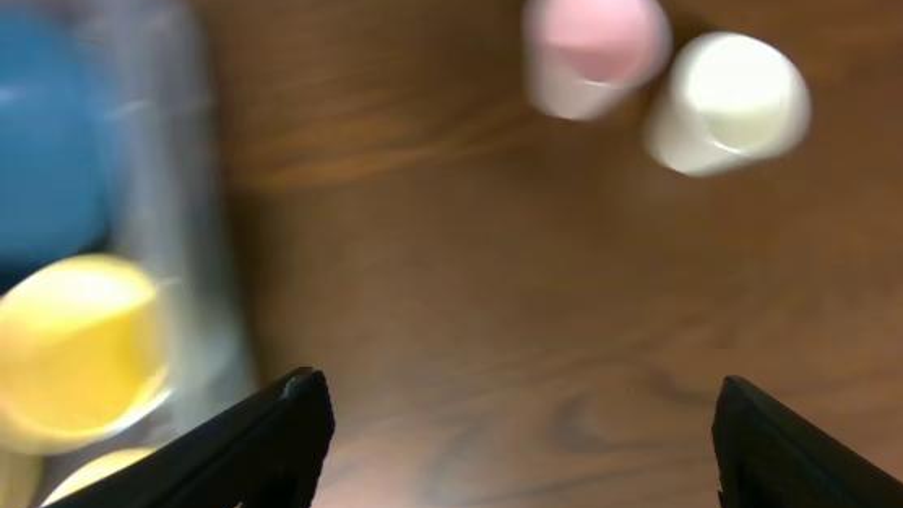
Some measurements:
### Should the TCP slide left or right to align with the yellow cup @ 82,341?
Left

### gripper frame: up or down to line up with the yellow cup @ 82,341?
Down

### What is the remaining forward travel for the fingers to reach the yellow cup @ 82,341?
About 118mm

